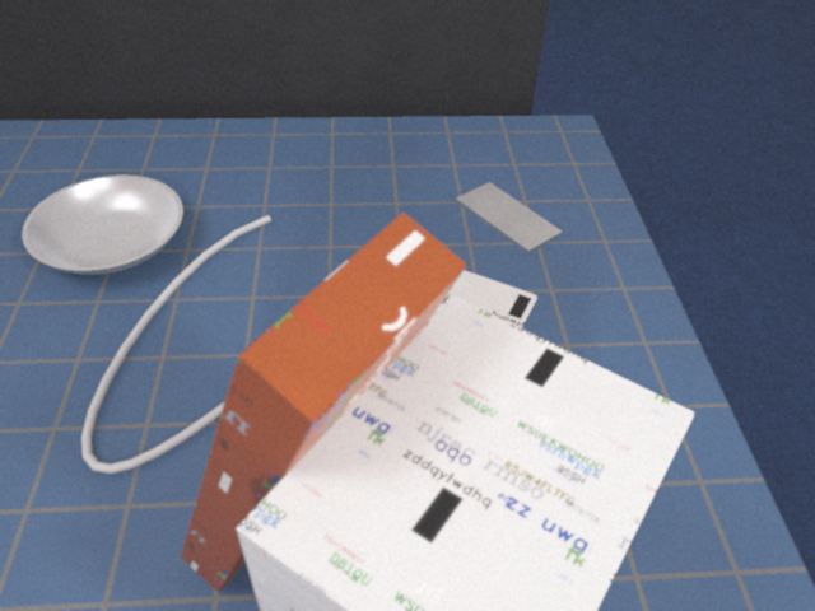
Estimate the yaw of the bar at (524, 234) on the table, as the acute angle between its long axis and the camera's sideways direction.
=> 51°
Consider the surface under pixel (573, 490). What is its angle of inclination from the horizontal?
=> 0°
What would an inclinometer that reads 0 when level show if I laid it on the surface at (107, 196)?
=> 45°
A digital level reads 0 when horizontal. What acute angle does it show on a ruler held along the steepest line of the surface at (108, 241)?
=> 0°
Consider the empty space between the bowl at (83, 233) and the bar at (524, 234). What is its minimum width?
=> 19cm
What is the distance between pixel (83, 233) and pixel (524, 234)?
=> 30cm
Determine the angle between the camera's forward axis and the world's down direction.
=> 45°
